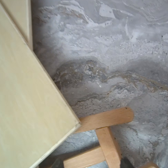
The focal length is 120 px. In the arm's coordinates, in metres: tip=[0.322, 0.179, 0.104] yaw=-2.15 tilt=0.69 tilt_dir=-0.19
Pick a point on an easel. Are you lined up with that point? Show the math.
Easel: pixel (110, 148)
Going straight down, the gripper lands at: (107, 148)
Gap right in the image ≈ 0.004 m
Gap up in the image ≈ 0.000 m
Image right, in the arm's axes = (cos(yaw), sin(yaw)) = (cos(-2.15), sin(-2.15)) = (-0.547, -0.837)
Image up, in the arm's axes = (-sin(yaw), cos(yaw)) = (0.837, -0.547)
Move = gap right × image right + gap up × image up = 0.004 × (-0.547, -0.837) + 0.000 × (0.837, -0.547) = (-0.002, -0.003) m
Target = tip + move = (0.322, 0.179) + (-0.002, -0.003) = (0.320, 0.176) m
Distance to move = √((-0.002)² + (-0.003)²) = 0.004 m
Lined up (within 0.02 m)? 0.004 < 0.02, so yes
